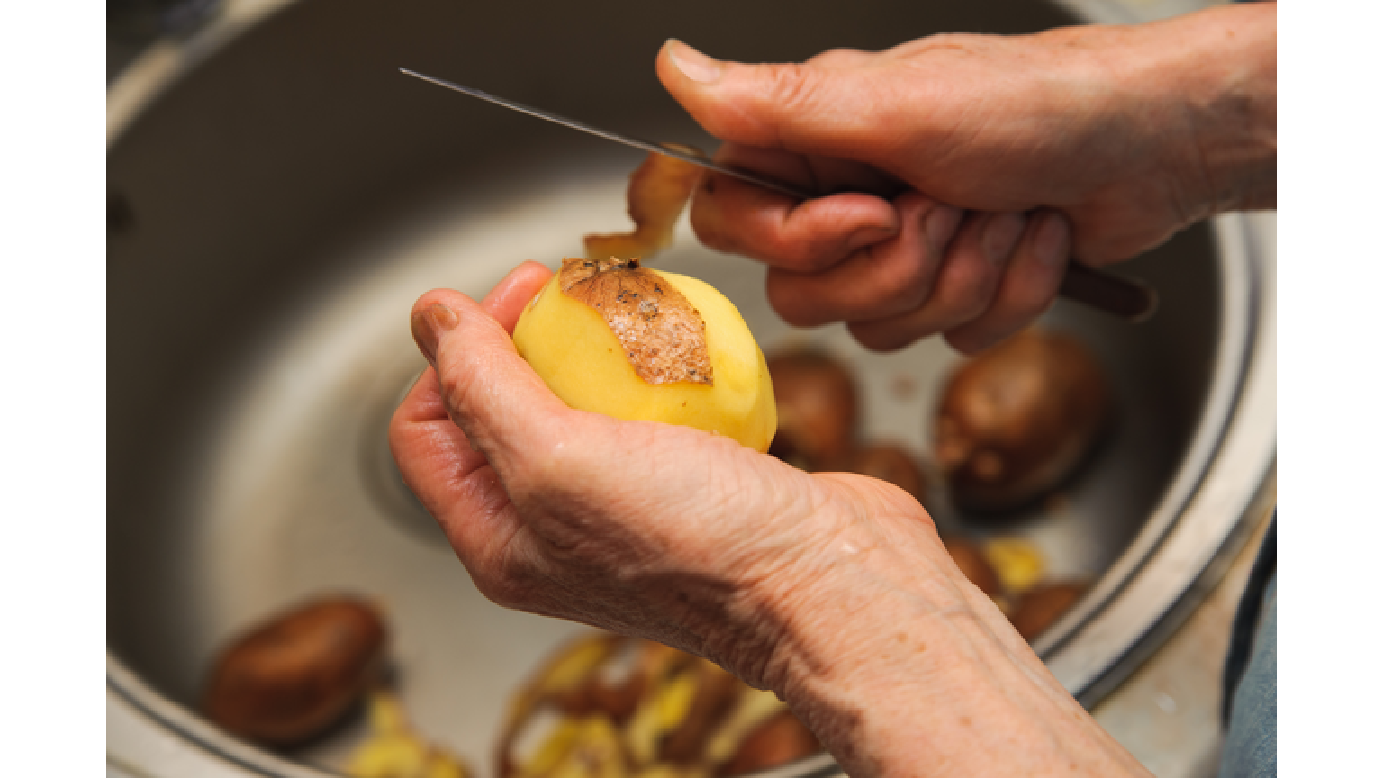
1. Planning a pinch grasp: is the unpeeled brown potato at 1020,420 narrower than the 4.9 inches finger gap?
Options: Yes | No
Yes
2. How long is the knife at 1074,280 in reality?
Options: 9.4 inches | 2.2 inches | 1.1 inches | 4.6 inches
9.4 inches
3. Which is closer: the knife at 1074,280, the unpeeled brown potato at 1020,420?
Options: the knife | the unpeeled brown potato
the knife
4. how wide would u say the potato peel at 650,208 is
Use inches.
0.6 inches
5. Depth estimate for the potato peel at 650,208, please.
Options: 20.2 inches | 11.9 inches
11.9 inches
